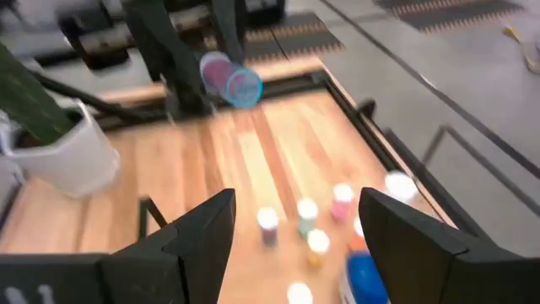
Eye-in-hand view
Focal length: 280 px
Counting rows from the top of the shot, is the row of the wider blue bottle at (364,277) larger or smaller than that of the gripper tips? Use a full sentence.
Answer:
The row number is larger for the wider blue bottle at (364,277).
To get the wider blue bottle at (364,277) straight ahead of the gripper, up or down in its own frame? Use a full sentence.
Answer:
In the tool frame, pointing straight at the wider blue bottle at (364,277) requires the gripper to move down.
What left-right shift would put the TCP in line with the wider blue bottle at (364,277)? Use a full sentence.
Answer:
The left/right gap between the gripper fingers and the wider blue bottle at (364,277) measures 8.6 cm to the right.
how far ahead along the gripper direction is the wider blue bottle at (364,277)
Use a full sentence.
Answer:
In the pointing direction, the distance still to close between the jaws and the wider blue bottle at (364,277) is 12.8 cm.
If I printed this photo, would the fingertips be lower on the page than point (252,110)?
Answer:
Yes.
